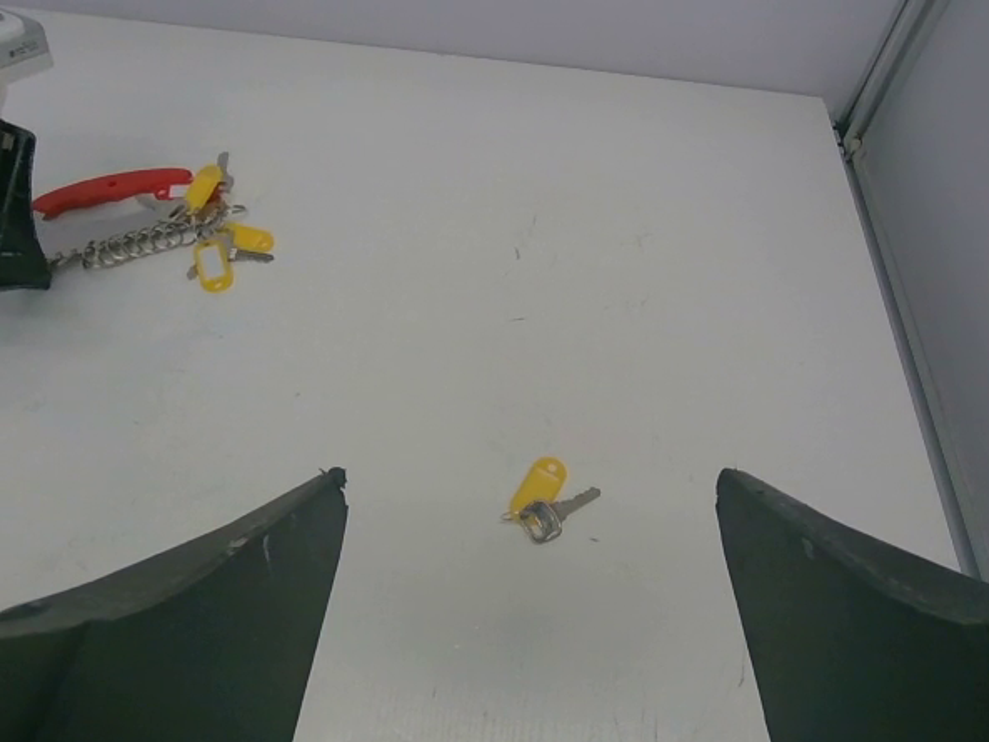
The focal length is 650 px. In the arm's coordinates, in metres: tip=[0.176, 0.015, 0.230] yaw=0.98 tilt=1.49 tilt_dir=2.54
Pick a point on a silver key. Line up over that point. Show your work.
Silver key: at (542, 517)
Spot straight below the gripper: (504, 689)
Error right in the picture ≈ 0.019 m
Error up in the picture ≈ 0.095 m
Picture right, in the arm's axes = (cos(yaw), sin(yaw)) = (cos(0.98), sin(0.98)) = (0.557, 0.830)
Picture up, in the arm's axes = (-sin(yaw), cos(yaw)) = (-0.830, 0.557)
Move = error right × picture right + error up × picture up = 0.019 × (0.557, 0.830) + 0.095 × (-0.830, 0.557) = (-0.068, 0.069) m
New position = tip + move = (0.176, 0.015) + (-0.068, 0.069) = (0.108, 0.084) m
Distance to move = √((-0.068)² + 0.069²) = 0.097 m
Lined up before moving (within 0.02 m)? 0.097 ≥ 0.02, so no
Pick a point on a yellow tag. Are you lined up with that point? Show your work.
Yellow tag: at (209, 254)
Spot straight below the gripper: (504, 689)
Error right in the picture ≈ -0.230 m
Error up in the picture ≈ 0.301 m
Picture right, in the arm's axes = (cos(yaw), sin(yaw)) = (cos(0.98), sin(0.98)) = (0.557, 0.830)
Picture up, in the arm's axes = (-sin(yaw), cos(yaw)) = (-0.830, 0.557)
Move = error right × picture right + error up × picture up = -0.230 × (0.557, 0.830) + 0.301 × (-0.830, 0.557) = (-0.378, -0.023) m
New position = tip + move = (0.176, 0.015) + (-0.378, -0.023) = (-0.202, -0.008) m
Distance to move = √((-0.378)² + (-0.023)²) = 0.379 m
Lined up (within 0.02 m)? 0.379 ≥ 0.02, so no
